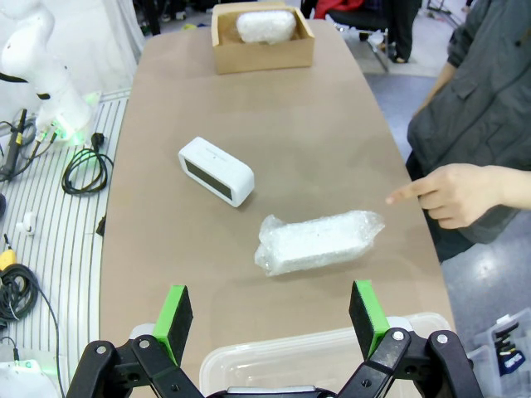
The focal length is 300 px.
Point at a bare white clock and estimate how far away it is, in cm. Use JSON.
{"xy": [216, 171], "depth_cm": 48.1}
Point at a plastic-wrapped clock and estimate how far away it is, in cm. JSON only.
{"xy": [319, 242], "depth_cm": 41.9}
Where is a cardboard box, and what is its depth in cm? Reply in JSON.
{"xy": [263, 56], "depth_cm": 67.1}
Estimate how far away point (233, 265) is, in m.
0.483
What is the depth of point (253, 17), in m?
0.698
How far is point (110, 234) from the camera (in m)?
0.507
